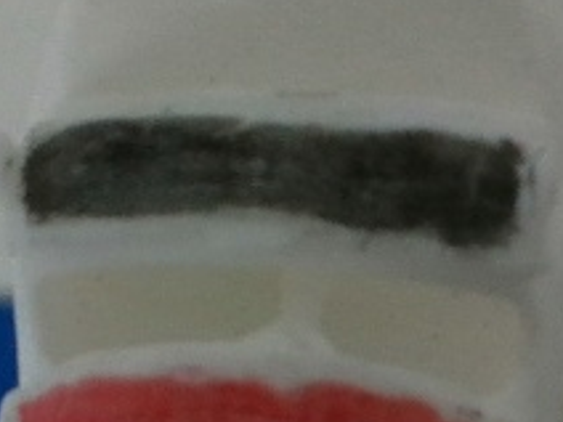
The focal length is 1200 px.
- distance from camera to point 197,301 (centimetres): 8.6
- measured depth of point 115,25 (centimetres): 10.1
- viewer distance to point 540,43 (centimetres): 17.3
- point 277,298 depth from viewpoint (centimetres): 8.6
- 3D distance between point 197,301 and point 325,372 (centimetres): 1.1
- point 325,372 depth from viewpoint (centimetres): 8.3
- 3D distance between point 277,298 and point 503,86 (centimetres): 2.6
